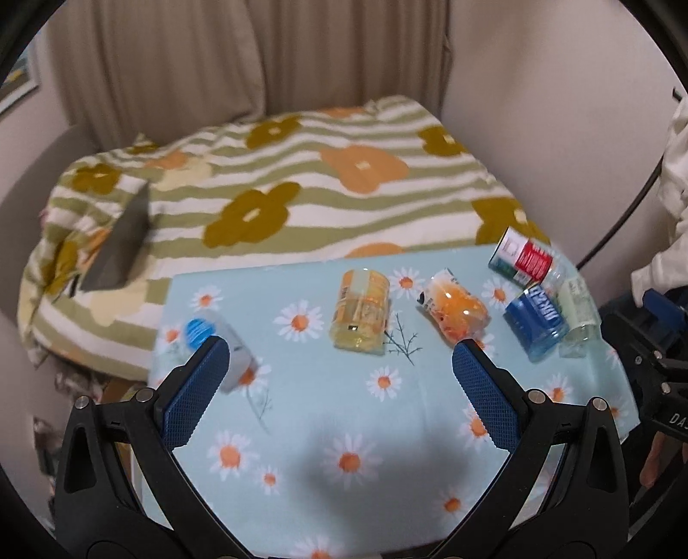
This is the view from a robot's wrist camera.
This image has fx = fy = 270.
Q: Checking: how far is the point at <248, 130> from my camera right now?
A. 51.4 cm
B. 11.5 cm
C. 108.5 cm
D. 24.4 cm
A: C. 108.5 cm
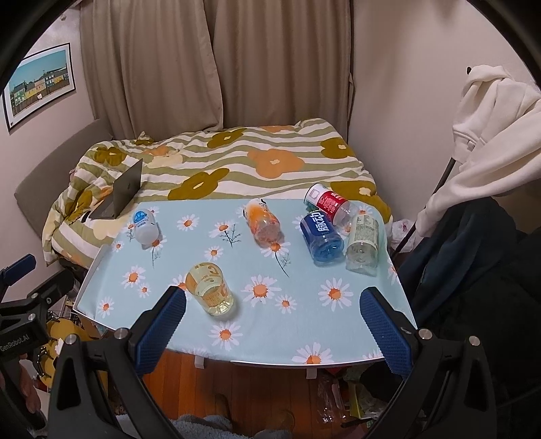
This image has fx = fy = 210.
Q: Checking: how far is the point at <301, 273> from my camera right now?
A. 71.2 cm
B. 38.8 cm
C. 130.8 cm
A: B. 38.8 cm
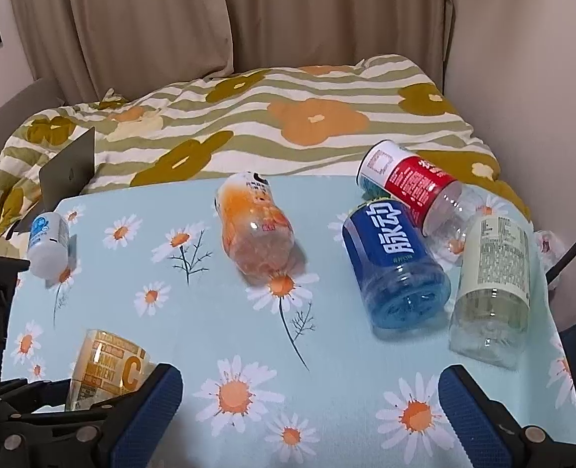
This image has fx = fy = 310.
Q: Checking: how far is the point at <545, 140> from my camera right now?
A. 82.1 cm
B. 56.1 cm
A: B. 56.1 cm
